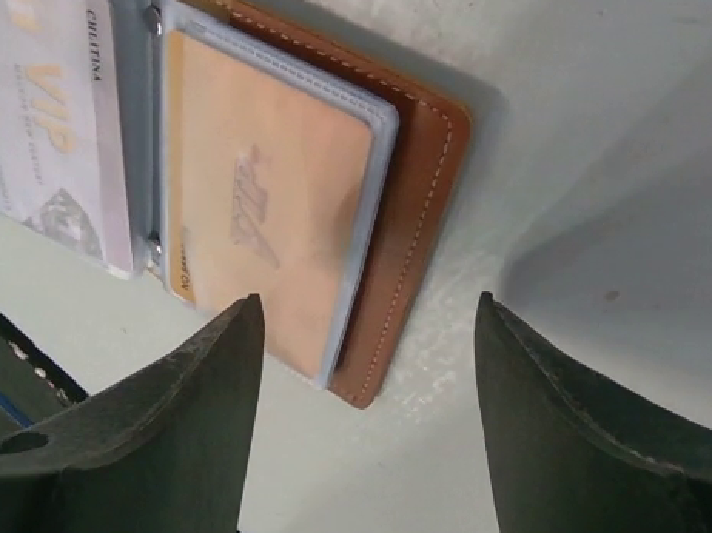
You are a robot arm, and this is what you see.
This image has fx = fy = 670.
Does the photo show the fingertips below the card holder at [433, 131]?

Yes.

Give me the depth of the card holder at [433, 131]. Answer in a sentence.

The card holder at [433, 131] appears at a camera distance of 5.2 inches.

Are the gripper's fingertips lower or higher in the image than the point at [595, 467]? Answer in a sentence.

In the image, the gripper's fingertips appear higher than the point at [595, 467].

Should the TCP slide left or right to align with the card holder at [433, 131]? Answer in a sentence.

Relative to the gripper, the card holder at [433, 131] is on the right.

